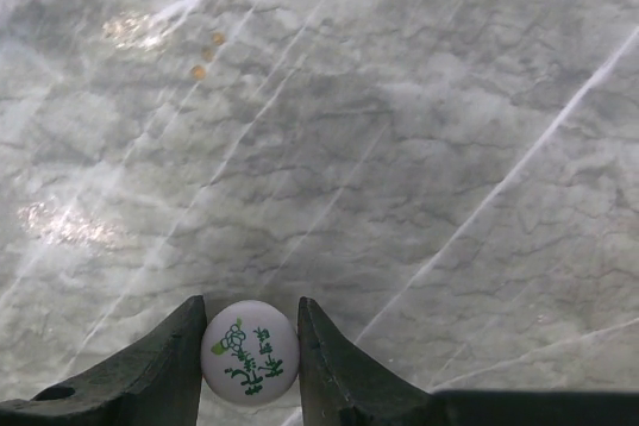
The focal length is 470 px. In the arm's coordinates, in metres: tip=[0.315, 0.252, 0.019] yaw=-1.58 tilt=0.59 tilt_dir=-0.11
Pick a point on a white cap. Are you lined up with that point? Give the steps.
White cap: pixel (251, 350)
Where the gripper would land: (249, 310)
Error right in the picture ≈ 0.000 m
Error up in the picture ≈ -0.001 m
Picture right, in the arm's axes = (cos(yaw), sin(yaw)) = (cos(-1.58), sin(-1.58)) = (-0.009, -1.000)
Picture up, in the arm's axes = (-sin(yaw), cos(yaw)) = (1.000, -0.009)
Move = error right * picture right + error up * picture up = 0.000 * (-0.009, -1.000) + (-0.001) * (1.000, -0.009) = (-0.001, 0.000) m
New position = tip + move = (0.315, 0.252) + (-0.001, 0.000) = (0.314, 0.252) m
Distance to move = sqrt((-0.001)^2 + 0.000^2) = 0.001 m
Lined up (within 0.02 m)? 0.001 < 0.02, so yes
